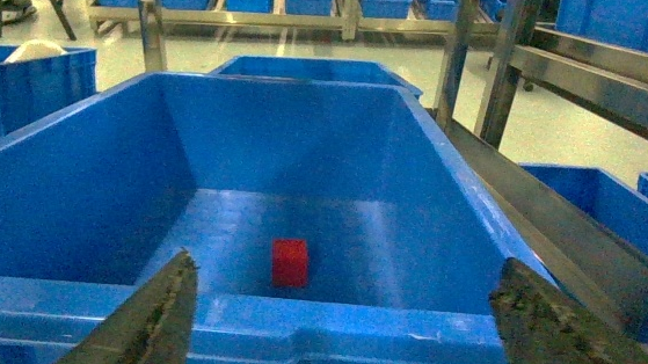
- narrower than 2 in, the red block at x=289, y=252?
- Yes.
- From the camera, how far is the red block at x=289, y=252? Roughly is fine. Reply in plain English.
- I'd say 19 in.
